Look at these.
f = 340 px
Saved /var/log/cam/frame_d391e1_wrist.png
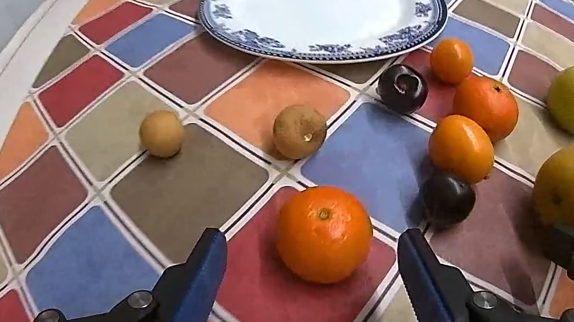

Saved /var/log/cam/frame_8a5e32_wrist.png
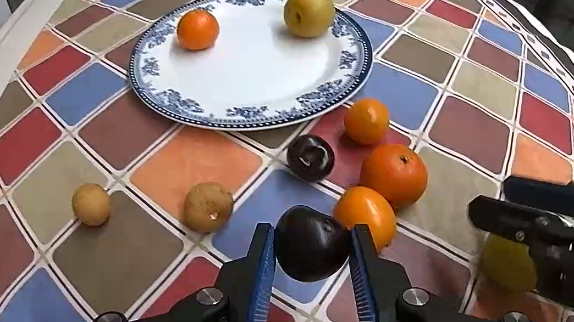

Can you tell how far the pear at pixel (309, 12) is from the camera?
around 29 cm

